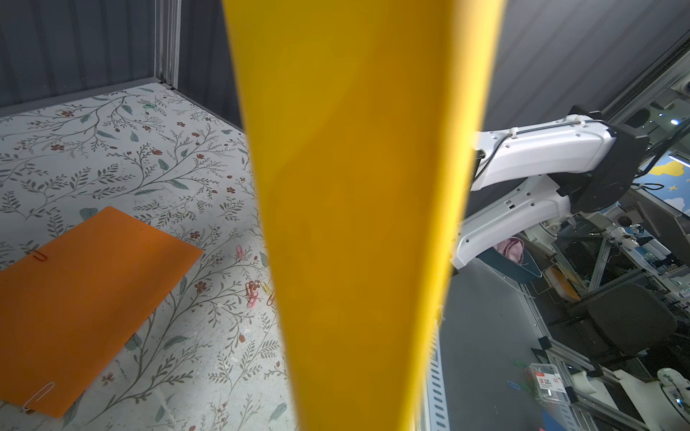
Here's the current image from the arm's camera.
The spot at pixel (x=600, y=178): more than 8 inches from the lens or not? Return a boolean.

True

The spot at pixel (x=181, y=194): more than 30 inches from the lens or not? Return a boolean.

False

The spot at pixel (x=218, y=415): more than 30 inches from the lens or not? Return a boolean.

False

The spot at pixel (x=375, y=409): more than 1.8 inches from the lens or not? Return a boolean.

True

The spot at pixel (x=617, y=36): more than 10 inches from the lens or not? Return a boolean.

True

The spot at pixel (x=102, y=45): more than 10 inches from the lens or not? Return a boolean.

True

